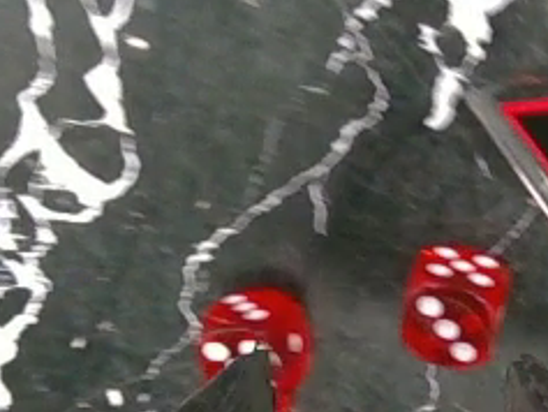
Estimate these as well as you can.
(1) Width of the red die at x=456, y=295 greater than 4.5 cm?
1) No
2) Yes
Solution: 1)
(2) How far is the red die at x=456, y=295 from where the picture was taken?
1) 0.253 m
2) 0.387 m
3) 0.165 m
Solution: 3)
